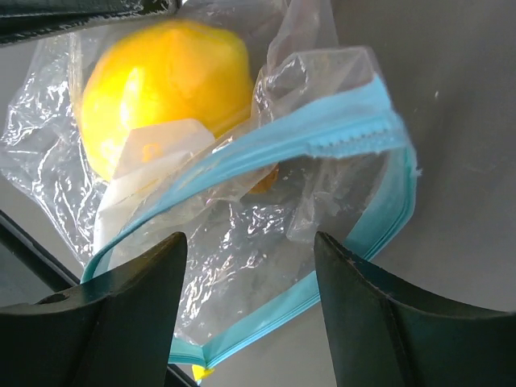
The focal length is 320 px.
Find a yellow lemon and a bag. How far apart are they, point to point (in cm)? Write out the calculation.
Yellow lemon: pixel (178, 68), depth ≈ 11.8 cm
Bag: pixel (323, 131), depth ≈ 10.0 cm
Difference in the image plane ≈ 5.8 cm
Depth difference = 11.8 − 10.0 = 1.8 cm
Distance = √(difference in the image plane² + depth difference²) = √(5.8² + 1.8²) = 6.1 cm
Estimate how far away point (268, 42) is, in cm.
14.7
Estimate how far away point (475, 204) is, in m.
0.13
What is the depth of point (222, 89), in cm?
12.6
